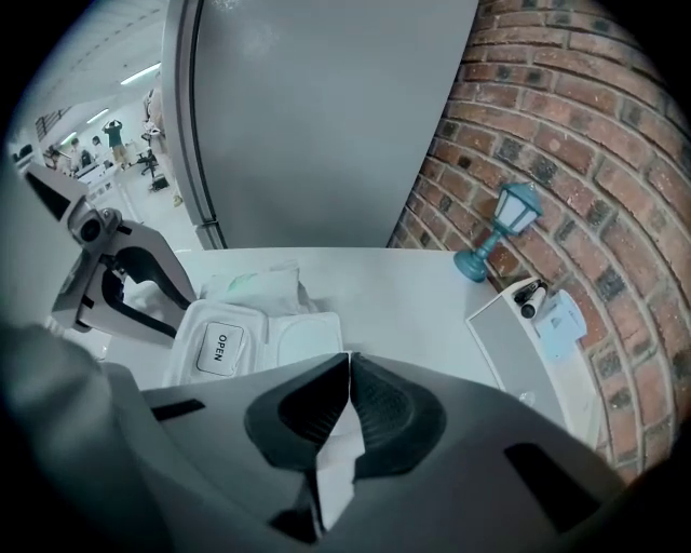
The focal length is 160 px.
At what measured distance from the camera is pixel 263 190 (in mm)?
304

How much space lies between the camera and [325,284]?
0.642 feet

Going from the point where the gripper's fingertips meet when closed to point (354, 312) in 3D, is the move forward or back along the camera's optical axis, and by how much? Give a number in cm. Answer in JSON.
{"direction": "forward", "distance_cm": 7.1}

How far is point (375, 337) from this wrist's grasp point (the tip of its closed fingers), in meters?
0.067

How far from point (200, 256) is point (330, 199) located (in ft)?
0.950

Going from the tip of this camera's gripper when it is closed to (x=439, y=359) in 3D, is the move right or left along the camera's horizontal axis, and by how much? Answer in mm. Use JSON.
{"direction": "right", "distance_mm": 108}

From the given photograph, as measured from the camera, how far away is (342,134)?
0.846 ft

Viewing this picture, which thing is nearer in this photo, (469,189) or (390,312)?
(390,312)

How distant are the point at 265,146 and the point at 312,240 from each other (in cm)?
25.6

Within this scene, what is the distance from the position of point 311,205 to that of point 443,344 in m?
0.371

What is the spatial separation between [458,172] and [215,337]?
0.504m

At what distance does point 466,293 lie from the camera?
23.2 centimetres

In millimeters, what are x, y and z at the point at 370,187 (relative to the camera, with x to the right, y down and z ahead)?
(53, -210, 362)

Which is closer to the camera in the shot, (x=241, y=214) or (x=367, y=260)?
(x=367, y=260)

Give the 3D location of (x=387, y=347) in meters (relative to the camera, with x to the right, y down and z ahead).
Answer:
(0.039, 0.074, 0.157)

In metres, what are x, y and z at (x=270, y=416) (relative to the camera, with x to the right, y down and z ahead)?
(-0.024, 0.043, 0.038)

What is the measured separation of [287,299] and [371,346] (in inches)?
3.67

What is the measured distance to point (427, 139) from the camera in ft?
0.945

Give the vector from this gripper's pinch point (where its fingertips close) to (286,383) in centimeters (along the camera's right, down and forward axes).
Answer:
(-1.9, -0.8, -4.8)

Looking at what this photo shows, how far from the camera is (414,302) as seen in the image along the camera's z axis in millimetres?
201

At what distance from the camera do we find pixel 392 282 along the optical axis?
0.716ft

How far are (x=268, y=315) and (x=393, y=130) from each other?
1.297ft

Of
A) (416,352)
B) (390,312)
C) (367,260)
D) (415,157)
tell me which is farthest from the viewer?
(415,157)

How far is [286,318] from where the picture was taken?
0.128 meters

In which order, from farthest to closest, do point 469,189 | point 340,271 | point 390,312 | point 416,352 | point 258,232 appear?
point 258,232
point 469,189
point 340,271
point 390,312
point 416,352

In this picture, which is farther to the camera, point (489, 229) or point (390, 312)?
point (489, 229)

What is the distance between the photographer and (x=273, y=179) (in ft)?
0.960
